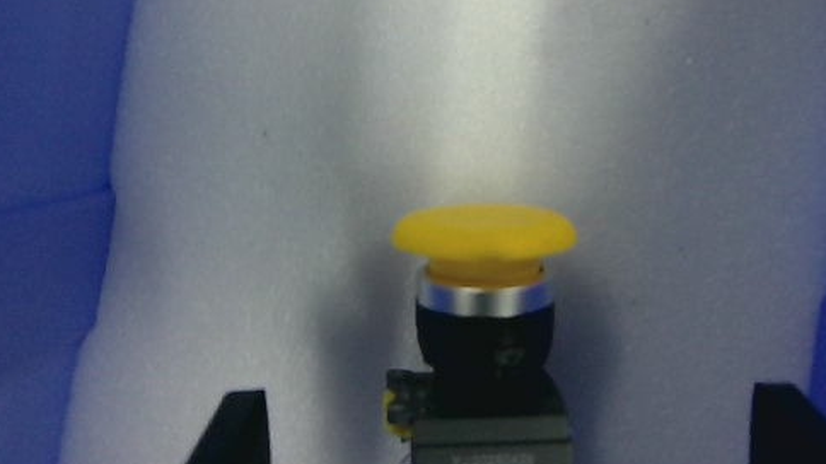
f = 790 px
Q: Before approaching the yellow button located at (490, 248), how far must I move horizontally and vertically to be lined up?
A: left by 0.3 centimeters; up by 2.9 centimeters
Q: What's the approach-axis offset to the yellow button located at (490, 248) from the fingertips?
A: 1.2 centimeters
